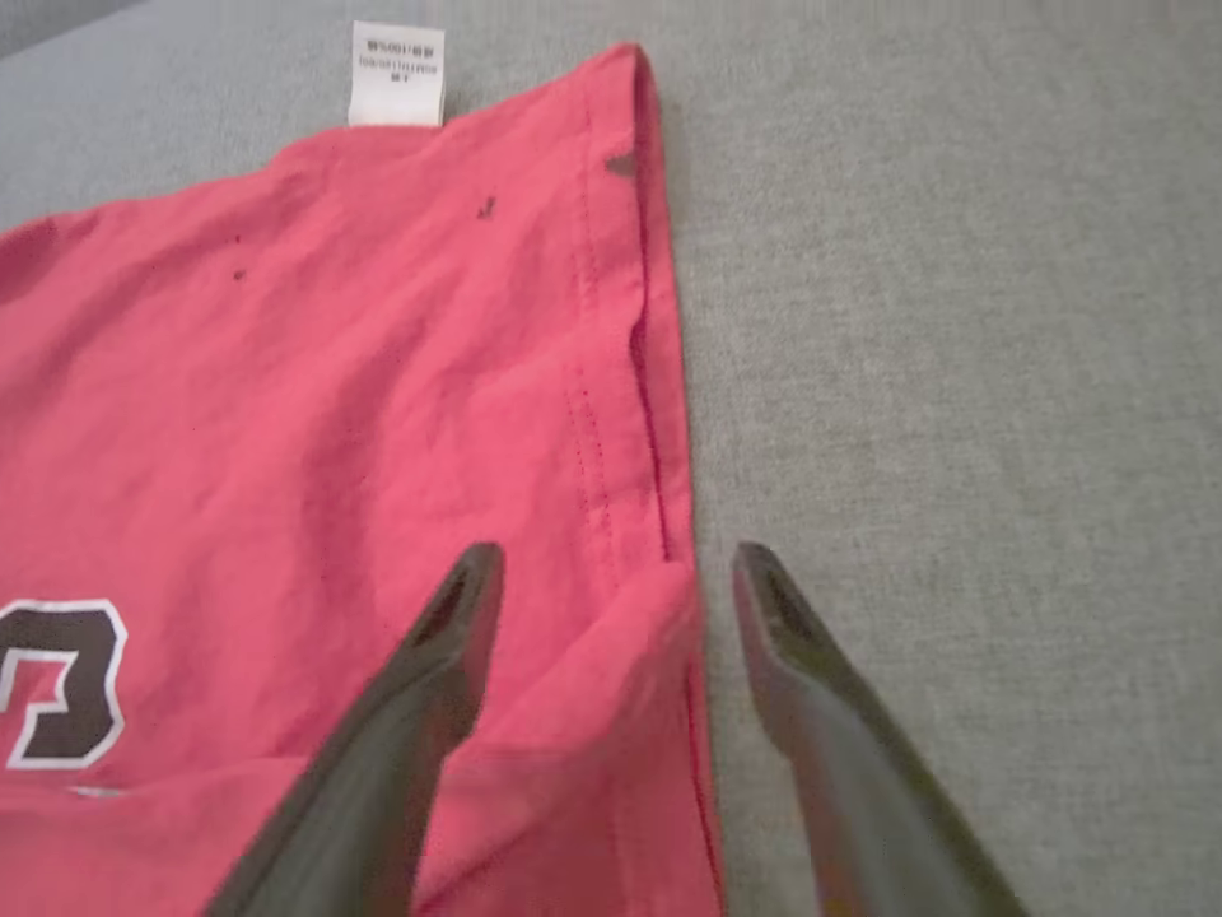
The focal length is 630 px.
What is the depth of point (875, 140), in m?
0.16
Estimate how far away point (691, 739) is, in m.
0.13
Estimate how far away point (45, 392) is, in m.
0.18
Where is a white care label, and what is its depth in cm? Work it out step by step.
Position in the image: (399, 73)
Opposite edges: (352, 72), (444, 78)
Apparent size = sqrt((444 - 352)^2 + (78 - 72)^2) = 92 px
Real size: about 2.6 cm
Distance = focal length * real size / apparent size = 630 * 2.6 / 92 = 17.8 cm
